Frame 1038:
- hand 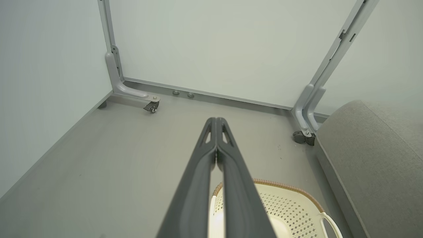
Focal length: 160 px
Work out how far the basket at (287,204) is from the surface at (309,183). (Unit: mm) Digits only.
239
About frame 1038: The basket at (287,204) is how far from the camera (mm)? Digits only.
470
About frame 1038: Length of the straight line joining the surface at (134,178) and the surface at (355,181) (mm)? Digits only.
702
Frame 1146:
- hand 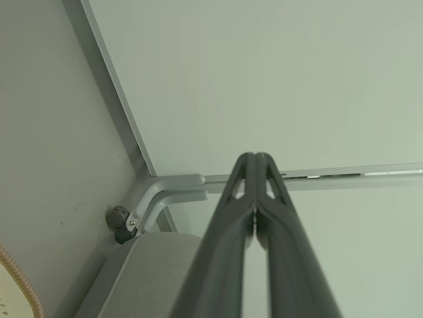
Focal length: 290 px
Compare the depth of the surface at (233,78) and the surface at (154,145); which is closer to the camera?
surface at (233,78)
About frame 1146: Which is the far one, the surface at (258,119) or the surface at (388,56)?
surface at (258,119)
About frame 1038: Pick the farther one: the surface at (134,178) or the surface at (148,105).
surface at (148,105)
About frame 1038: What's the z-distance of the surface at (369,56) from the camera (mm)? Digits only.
707
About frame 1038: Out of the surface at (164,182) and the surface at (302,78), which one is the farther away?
surface at (302,78)
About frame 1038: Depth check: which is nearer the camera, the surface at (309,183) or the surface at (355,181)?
surface at (355,181)
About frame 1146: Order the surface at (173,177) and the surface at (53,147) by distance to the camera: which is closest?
surface at (53,147)
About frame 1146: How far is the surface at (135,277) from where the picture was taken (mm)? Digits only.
681
